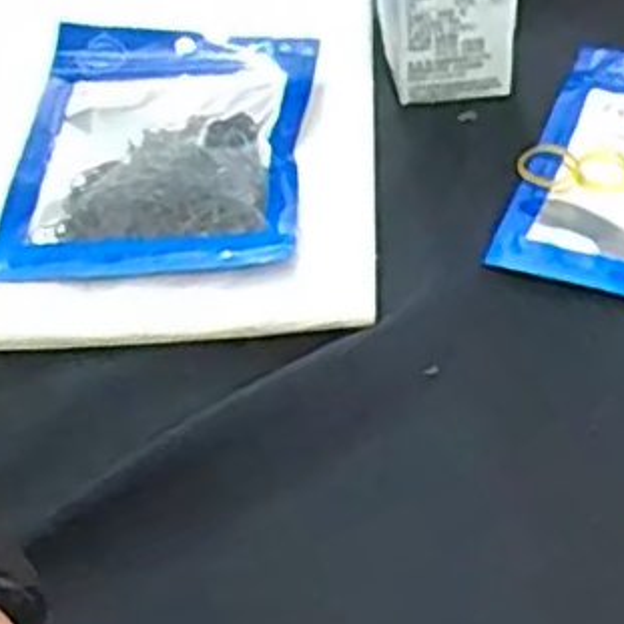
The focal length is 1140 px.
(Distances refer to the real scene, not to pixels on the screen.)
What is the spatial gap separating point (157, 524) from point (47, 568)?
30 millimetres

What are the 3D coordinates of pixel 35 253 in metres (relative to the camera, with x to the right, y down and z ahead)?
(-0.087, -0.018, 0.367)

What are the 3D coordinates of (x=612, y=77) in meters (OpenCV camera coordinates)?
(0.111, -0.086, 0.429)

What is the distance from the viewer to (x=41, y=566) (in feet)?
0.936

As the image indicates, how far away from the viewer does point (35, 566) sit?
285 millimetres

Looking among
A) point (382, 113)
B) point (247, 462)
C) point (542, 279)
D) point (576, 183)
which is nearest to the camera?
point (247, 462)

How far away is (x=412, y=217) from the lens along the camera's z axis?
1.215ft

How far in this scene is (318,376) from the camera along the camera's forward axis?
0.319 m

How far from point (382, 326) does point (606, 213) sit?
3.90 inches

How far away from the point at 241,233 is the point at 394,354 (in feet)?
0.234

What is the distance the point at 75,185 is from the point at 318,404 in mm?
134

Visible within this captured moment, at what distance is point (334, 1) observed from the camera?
601mm

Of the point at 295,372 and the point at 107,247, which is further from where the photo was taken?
the point at 107,247

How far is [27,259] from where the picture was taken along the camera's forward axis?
366mm

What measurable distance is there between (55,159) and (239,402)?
0.136 m

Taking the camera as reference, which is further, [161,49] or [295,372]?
[161,49]

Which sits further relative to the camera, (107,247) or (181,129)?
(181,129)

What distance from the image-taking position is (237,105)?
0.409m

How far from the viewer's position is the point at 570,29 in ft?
1.611

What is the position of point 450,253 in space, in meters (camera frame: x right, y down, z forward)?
(0.043, -0.018, 0.358)

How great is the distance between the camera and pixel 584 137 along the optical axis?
403mm

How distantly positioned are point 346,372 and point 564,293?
0.074 m

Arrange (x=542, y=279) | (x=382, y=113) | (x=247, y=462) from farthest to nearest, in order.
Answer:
(x=382, y=113) → (x=542, y=279) → (x=247, y=462)
